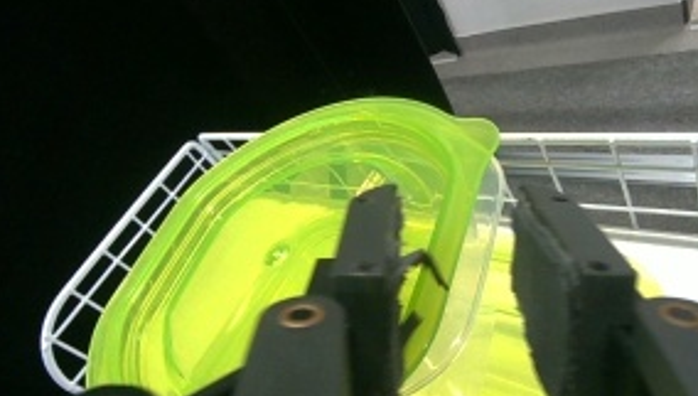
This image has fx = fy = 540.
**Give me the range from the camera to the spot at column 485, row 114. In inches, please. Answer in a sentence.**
The spot at column 485, row 114 has a depth from the camera of 66 in.

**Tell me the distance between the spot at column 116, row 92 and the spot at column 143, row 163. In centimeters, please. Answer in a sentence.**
The distance of the spot at column 116, row 92 from the spot at column 143, row 163 is about 16 cm.

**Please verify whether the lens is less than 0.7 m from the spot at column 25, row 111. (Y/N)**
N

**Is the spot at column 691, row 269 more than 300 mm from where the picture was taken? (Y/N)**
N

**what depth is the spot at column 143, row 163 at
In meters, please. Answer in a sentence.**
From the lens, the spot at column 143, row 163 is about 1.23 m away.

